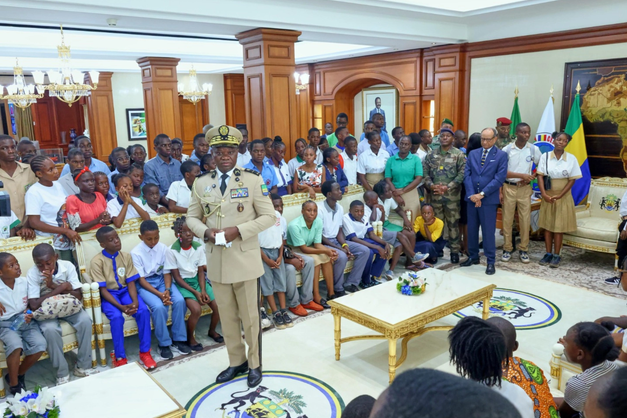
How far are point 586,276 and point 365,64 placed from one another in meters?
6.36

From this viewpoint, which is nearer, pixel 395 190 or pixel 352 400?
pixel 352 400

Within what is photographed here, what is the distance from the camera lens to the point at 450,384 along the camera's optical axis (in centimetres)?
71

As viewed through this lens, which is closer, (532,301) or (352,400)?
(352,400)

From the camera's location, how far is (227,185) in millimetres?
3444

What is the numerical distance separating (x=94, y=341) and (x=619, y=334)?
144 inches

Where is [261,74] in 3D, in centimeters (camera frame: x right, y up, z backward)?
(-67, 171, -649)

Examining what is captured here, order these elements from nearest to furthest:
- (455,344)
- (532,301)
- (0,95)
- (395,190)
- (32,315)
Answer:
(455,344), (32,315), (532,301), (395,190), (0,95)

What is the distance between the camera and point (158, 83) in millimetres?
9389

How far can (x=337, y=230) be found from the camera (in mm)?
5405

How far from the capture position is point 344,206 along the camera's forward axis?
5877 mm

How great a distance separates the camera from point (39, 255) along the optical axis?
360 centimetres

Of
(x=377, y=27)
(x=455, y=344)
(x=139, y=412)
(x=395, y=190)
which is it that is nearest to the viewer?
(x=455, y=344)

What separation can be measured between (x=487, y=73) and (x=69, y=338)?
735 centimetres

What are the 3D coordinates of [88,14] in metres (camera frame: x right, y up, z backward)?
(-2.37, 2.04, -5.32)

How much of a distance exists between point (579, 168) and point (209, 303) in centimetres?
494

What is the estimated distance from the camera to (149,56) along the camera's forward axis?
9356mm

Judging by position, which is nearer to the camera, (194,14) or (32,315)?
(32,315)

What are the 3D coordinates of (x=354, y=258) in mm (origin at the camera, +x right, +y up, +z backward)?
(430, -527, -5368)

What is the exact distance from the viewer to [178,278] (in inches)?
166

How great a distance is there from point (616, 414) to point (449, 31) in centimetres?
812

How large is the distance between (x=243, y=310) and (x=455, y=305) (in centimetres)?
165

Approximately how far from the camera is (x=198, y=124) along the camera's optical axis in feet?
47.2
